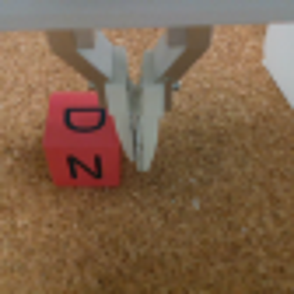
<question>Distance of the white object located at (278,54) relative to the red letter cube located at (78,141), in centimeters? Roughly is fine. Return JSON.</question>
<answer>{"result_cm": 15}</answer>
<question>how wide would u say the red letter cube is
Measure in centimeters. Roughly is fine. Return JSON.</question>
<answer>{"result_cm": 3}</answer>
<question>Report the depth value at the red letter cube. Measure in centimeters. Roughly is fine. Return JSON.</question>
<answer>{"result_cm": 17}</answer>
